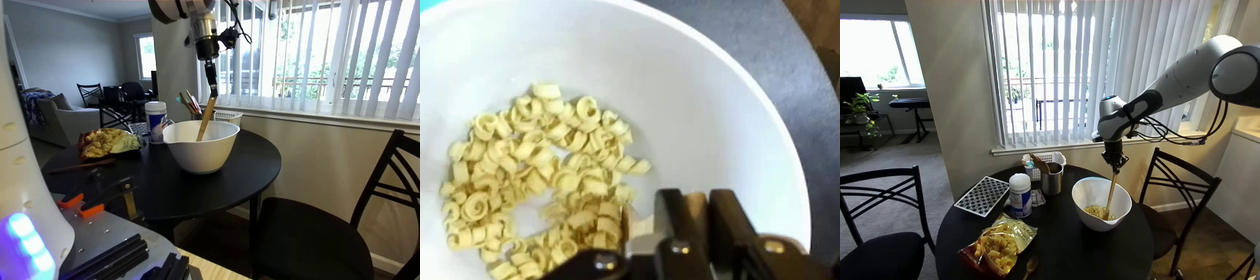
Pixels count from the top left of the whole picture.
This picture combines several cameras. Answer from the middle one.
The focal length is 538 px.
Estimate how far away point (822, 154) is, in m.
0.489
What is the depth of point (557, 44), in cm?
33.7
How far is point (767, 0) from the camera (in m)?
0.455
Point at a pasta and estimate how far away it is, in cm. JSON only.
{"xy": [526, 172], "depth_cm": 42.2}
